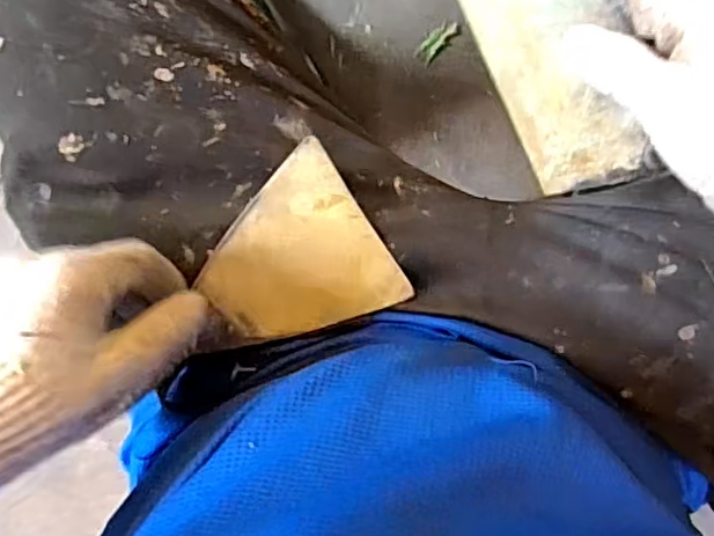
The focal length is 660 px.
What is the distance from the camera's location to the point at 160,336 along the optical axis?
1.115 feet

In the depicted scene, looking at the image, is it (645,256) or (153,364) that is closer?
(153,364)

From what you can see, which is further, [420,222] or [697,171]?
[420,222]

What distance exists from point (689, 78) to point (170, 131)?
0.27m

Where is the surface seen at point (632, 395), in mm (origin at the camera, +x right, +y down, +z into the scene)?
(168, 77, 384)

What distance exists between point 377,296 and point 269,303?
64mm

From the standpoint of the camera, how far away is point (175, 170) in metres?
0.38

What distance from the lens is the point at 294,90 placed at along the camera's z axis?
401 millimetres

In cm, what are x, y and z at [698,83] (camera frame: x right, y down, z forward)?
(14.4, -7.8, 25.3)

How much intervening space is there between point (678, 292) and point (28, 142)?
37.4cm

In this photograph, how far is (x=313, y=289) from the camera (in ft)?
1.30

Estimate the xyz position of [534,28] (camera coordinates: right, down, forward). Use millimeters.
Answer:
(84, -114, 294)

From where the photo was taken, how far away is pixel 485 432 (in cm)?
30.3

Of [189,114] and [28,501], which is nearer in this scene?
[189,114]

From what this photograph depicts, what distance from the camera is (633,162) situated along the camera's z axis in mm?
331

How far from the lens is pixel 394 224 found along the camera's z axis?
400mm

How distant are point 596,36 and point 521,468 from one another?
0.19m

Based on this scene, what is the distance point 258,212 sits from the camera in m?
0.38

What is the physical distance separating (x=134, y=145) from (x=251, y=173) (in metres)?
0.06

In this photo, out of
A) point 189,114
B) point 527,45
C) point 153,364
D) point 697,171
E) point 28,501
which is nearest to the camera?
point 697,171

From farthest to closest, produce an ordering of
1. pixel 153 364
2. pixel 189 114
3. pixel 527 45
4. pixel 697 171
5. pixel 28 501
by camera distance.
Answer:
pixel 28 501
pixel 189 114
pixel 153 364
pixel 527 45
pixel 697 171

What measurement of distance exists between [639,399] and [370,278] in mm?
180

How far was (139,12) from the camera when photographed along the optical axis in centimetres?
36.0
